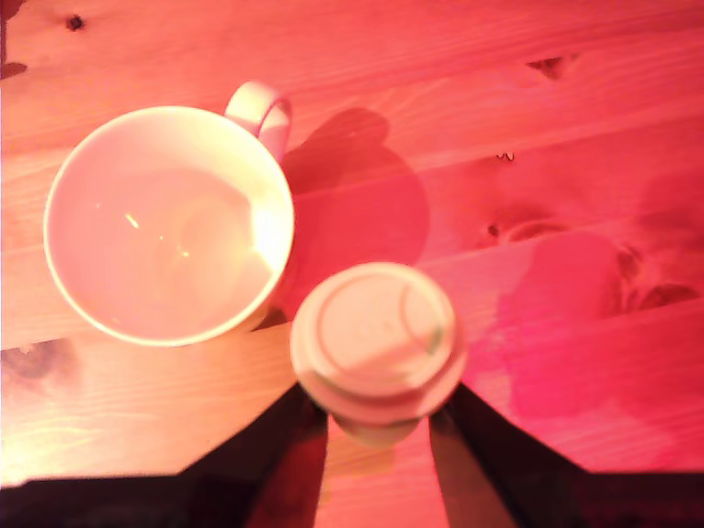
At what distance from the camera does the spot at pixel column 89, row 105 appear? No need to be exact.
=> The camera is 25 cm from the spot at pixel column 89, row 105.
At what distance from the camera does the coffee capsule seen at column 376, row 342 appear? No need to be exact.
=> The camera is 9 cm from the coffee capsule seen at column 376, row 342.
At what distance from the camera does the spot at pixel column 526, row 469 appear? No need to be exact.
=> The camera is 8 cm from the spot at pixel column 526, row 469.
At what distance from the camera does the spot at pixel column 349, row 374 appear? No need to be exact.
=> The camera is 9 cm from the spot at pixel column 349, row 374.
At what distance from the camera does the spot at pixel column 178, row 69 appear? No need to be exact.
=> The camera is 25 cm from the spot at pixel column 178, row 69.
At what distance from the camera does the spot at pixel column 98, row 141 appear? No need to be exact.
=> The camera is 17 cm from the spot at pixel column 98, row 141.
